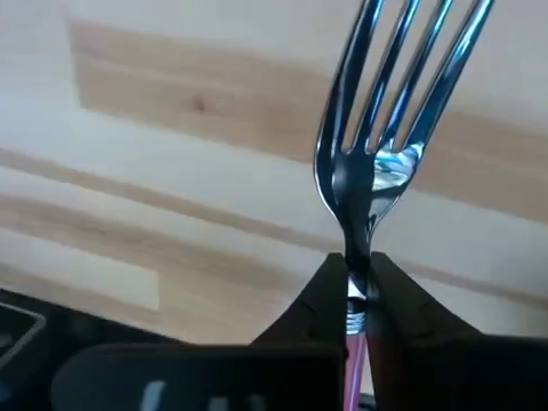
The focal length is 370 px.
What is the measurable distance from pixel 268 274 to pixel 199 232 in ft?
0.132

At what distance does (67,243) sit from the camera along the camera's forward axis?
20.9 centimetres

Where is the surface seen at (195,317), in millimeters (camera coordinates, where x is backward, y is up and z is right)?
(-213, -64, -44)

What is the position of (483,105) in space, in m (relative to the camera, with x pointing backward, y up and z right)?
(-0.128, 0.037, 0.077)

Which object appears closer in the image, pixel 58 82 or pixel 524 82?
pixel 524 82

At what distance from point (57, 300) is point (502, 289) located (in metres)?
0.250

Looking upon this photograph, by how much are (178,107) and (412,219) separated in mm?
109

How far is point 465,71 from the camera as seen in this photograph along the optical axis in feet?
0.407

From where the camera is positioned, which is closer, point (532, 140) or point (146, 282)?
point (532, 140)

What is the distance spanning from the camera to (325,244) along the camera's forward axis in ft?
0.560

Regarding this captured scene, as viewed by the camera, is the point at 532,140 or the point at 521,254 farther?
the point at 521,254

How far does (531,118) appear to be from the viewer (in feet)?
0.412

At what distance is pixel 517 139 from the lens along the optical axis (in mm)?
130

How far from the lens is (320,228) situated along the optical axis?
0.168 metres

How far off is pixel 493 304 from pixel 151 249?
17.2 centimetres

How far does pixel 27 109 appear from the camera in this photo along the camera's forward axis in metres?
0.175

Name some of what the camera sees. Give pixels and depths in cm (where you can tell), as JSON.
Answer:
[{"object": "light wooden table", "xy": [171, 150], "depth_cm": 16.6}, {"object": "red handle", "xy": [354, 368]}]

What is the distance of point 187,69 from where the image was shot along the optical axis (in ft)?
0.486
